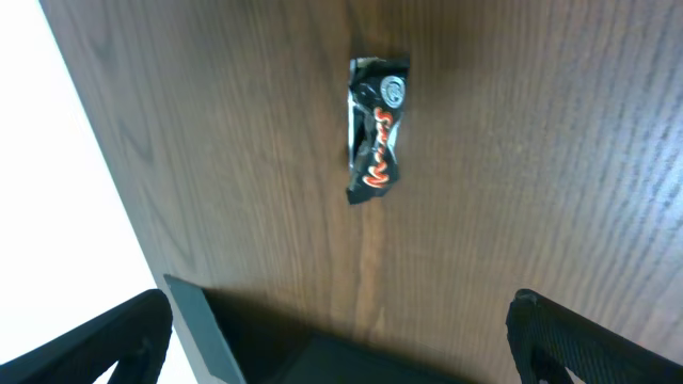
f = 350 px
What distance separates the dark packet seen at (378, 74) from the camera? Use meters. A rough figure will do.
I'd estimate 0.17 meters.

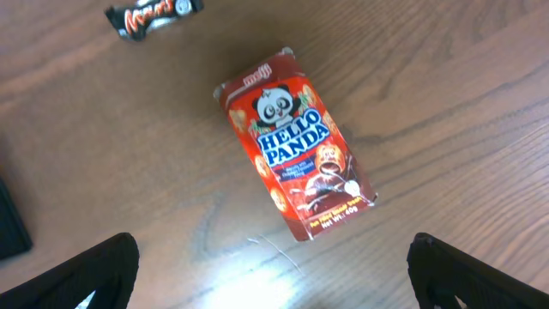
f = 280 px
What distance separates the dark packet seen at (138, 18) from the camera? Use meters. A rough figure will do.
I'd estimate 0.25 meters.

